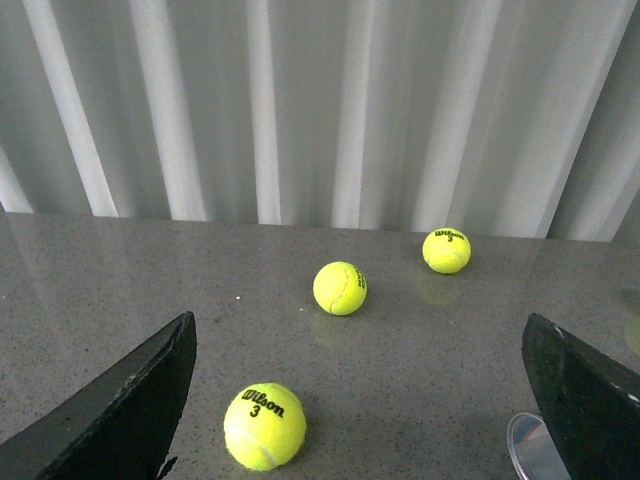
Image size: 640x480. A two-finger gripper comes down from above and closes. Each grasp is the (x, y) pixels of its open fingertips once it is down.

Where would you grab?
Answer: [[418, 245], [474, 258]]

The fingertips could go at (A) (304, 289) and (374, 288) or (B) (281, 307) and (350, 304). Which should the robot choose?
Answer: A

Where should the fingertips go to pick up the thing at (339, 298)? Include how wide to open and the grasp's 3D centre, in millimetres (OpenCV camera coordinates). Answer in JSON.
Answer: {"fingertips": [[305, 293], [373, 288]], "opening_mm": 88, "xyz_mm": [26, 57, 503]}

